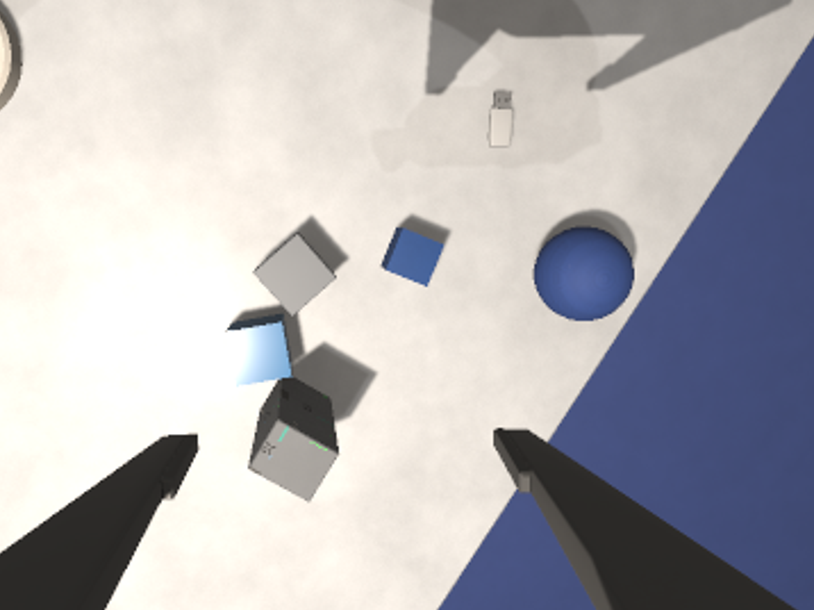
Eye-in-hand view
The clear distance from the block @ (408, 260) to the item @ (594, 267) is 6.8 centimeters.
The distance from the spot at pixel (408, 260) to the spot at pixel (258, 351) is 12.1 centimeters.
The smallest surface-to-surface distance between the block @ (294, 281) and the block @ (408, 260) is 3.5 centimeters.
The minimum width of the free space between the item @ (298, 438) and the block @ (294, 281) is 4.8 centimeters.
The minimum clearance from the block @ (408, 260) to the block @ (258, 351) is 8.0 centimeters.
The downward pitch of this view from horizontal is 77°.
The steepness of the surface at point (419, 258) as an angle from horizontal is 0°.
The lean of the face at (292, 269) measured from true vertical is 90°.
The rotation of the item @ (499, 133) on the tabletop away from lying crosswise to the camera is 87°.
